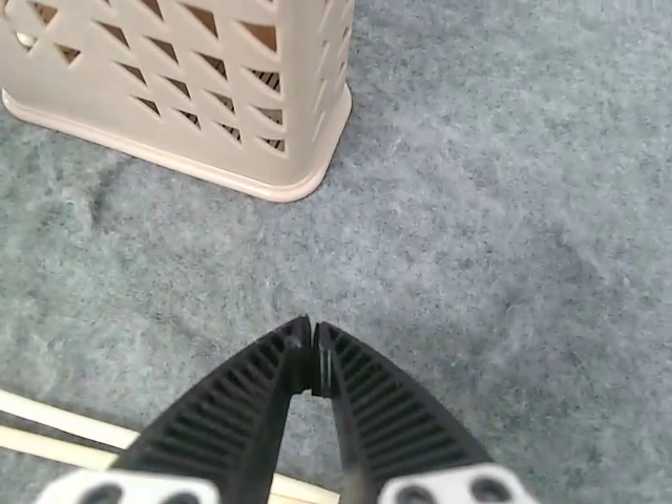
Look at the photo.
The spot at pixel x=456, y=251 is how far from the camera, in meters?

It's about 0.197 m away.

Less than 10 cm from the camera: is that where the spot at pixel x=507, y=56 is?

nope

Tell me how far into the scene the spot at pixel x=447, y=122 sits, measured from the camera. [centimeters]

Roughly 22.1 cm.

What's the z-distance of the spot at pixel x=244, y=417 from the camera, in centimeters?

Roughly 9.1 cm.

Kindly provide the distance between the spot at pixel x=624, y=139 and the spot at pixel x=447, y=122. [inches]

3.2 in or so.

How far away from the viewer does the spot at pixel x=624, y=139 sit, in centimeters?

It's roughly 22.1 cm from the lens.

